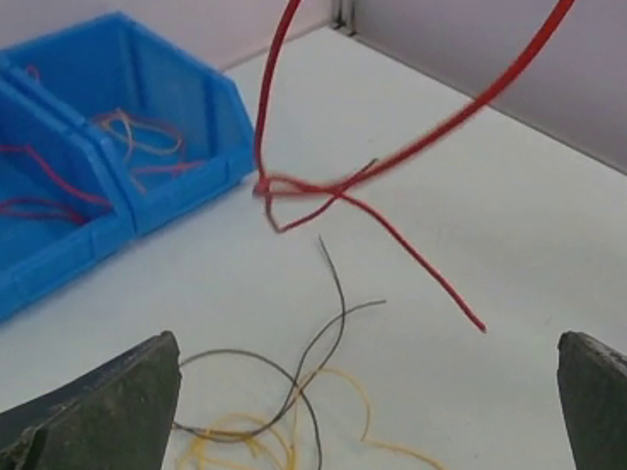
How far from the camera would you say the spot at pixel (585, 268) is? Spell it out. Sixty-six centimetres.
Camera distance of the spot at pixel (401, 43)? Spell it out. One hundred two centimetres.
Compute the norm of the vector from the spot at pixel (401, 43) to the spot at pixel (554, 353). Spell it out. Sixty centimetres.
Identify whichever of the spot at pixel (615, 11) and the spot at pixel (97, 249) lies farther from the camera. The spot at pixel (615, 11).
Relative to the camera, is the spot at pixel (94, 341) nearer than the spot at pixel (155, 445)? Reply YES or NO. NO.
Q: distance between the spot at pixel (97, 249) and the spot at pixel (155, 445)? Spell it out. Fifty-one centimetres.
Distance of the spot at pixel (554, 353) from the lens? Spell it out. Fifty-eight centimetres.
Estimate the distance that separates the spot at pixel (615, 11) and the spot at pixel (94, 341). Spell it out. Sixty-seven centimetres.
